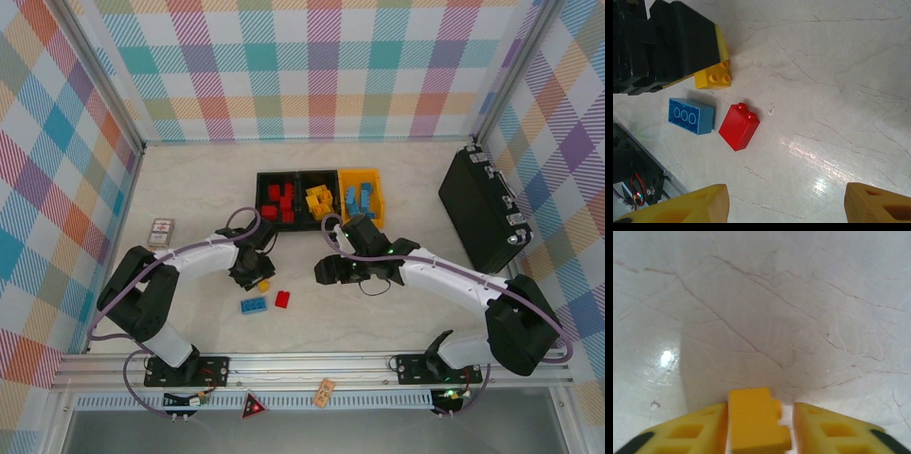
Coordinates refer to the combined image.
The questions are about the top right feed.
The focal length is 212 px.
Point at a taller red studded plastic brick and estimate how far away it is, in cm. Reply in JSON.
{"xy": [740, 126], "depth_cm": 21.3}
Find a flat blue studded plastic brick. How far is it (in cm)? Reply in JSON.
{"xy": [690, 115], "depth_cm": 24.8}
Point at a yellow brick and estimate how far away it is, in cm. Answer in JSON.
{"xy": [712, 75], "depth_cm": 22.0}
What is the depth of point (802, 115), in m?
0.190
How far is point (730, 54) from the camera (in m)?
0.234
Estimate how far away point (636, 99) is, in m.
0.368
